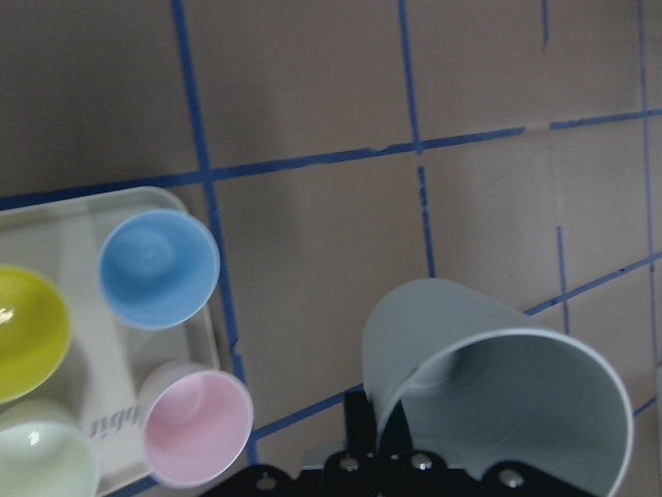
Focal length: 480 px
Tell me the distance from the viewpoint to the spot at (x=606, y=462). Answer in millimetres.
About 152 mm
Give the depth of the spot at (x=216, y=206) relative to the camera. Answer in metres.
About 0.429 m
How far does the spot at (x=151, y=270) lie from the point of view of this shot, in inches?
About 15.2 in
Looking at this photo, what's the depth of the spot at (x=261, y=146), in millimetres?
About 455 mm
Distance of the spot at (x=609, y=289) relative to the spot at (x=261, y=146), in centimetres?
About 63.0 cm
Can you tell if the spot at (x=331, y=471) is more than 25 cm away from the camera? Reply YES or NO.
NO
